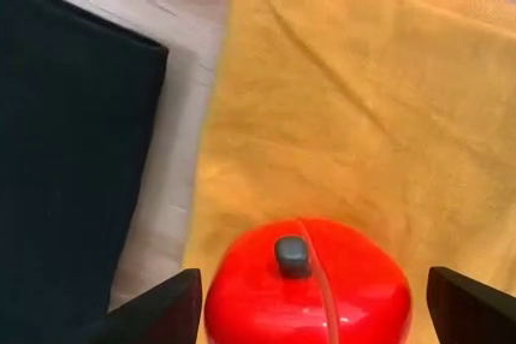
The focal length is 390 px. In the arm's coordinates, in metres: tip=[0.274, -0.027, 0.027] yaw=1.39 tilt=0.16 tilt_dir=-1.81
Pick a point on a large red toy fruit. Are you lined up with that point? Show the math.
Large red toy fruit: pixel (307, 304)
Spot straight below the gripper: (319, 284)
Error right in the picture ≈ -0.002 m
Error up in the picture ≈ 0.003 m
Picture right, in the arm's axes = (cos(yaw), sin(yaw)) = (cos(1.39), sin(1.39)) = (0.180, 0.984)
Picture up, in the arm's axes = (-sin(yaw), cos(yaw)) = (-0.984, 0.180)
Move = error right × picture right + error up × picture up = -0.002 × (0.180, 0.984) + 0.003 × (-0.984, 0.180) = (-0.003, -0.001) m
New position = tip + move = (0.274, -0.027) + (-0.003, -0.001) = (0.271, -0.028) m
Distance to move = √((-0.003)² + (-0.001)²) = 0.003 m
Lined up (within 0.02 m)? 0.003 < 0.02, so yes
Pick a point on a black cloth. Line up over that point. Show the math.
Black cloth: pixel (27, 82)
Spot straight below the gripper: (319, 284)
Error right in the picture ≈ -0.094 m
Error up in the picture ≈ 0.053 m
Picture right, in the arm's axes = (cos(yaw), sin(yaw)) = (cos(1.39), sin(1.39)) = (0.180, 0.984)
Picture up, in the arm's axes = (-sin(yaw), cos(yaw)) = (-0.984, 0.180)
Move = error right × picture right + error up × picture up = -0.094 × (0.180, 0.984) + 0.053 × (-0.984, 0.180) = (-0.069, -0.083) m
New position = tip + move = (0.274, -0.027) + (-0.069, -0.083) = (0.205, -0.110) m
Distance to move = √((-0.069)² + (-0.083)²) = 0.108 m
Lined up before the move (within 0.02 m)? 0.108 ≥ 0.02, so no
